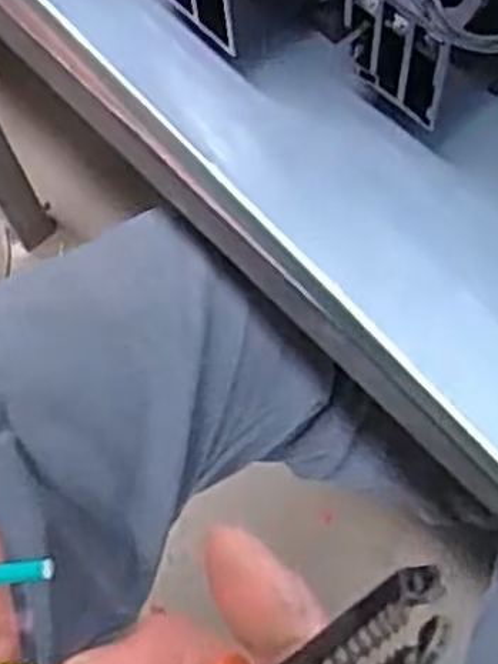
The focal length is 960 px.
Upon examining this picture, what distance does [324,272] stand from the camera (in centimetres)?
32.7

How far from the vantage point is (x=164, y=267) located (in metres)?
0.506

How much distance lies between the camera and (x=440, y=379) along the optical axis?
12.22 inches

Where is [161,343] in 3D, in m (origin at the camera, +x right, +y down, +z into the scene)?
(-0.044, 0.004, 0.492)

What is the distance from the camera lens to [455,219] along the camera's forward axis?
0.331 meters

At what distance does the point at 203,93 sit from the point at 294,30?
45 millimetres

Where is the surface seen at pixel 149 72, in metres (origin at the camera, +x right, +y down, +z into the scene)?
(-0.039, -0.100, 0.359)

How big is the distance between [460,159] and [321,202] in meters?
0.053

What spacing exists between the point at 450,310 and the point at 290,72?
11.1 centimetres

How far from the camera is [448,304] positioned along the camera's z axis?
12.52 inches

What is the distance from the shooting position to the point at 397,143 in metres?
0.344

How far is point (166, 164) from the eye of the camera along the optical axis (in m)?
0.362

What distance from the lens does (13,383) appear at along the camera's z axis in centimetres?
46.0

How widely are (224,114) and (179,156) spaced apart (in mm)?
23

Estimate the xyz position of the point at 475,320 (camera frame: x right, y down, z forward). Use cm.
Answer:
(7.4, -0.5, 31.6)

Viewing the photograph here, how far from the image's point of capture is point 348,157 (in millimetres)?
342
